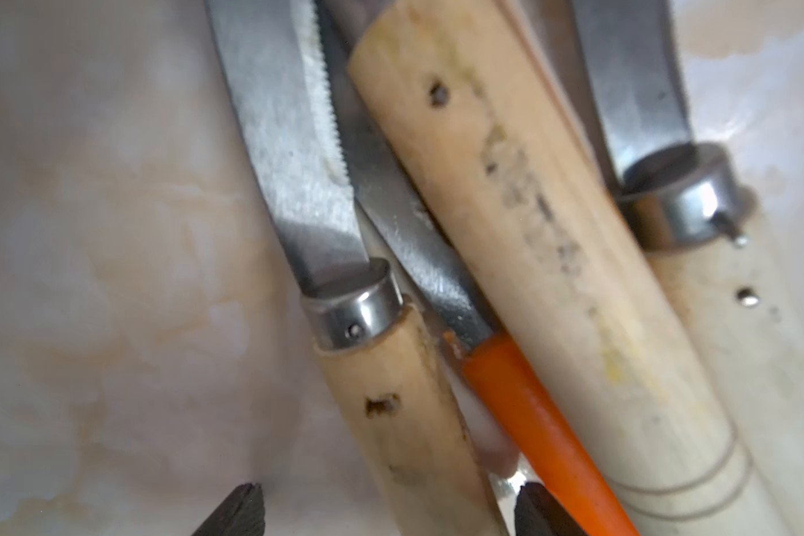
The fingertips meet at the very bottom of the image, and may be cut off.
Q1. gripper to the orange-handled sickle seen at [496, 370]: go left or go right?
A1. right

